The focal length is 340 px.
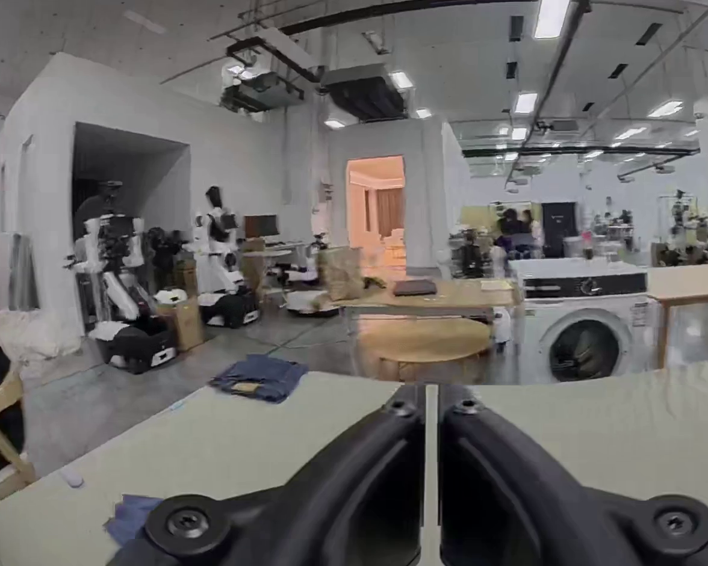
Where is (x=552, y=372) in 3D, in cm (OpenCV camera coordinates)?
(84.9, 42.8, 131.5)

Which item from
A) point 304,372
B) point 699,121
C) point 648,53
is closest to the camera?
point 304,372

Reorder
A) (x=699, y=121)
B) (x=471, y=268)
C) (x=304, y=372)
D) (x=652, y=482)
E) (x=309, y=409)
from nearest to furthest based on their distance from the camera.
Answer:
1. (x=652, y=482)
2. (x=309, y=409)
3. (x=304, y=372)
4. (x=471, y=268)
5. (x=699, y=121)

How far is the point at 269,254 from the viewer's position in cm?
458.7

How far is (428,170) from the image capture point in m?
6.025

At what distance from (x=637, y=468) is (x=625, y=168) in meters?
8.818

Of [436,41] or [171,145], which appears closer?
[171,145]

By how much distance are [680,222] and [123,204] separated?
32.171ft

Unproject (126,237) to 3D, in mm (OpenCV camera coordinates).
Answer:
(-1982, -308, 2574)

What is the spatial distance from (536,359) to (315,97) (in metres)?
6.182

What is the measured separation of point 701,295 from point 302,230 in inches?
235.43

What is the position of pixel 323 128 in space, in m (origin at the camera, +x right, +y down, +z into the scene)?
(-0.685, -2.993, 6.285)

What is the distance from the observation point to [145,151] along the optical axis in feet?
14.767

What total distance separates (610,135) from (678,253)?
13.604ft

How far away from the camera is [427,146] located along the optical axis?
5.952 meters

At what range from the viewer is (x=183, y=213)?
467.6 centimetres

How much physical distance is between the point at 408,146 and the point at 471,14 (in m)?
3.046

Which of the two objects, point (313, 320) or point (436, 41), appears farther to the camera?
point (436, 41)

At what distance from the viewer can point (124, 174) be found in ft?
16.043

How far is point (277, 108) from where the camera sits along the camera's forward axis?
590.7 cm

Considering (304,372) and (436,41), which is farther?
(436,41)

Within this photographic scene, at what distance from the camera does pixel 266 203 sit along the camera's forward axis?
6.007 m

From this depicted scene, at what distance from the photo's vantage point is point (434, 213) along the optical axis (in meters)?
6.156
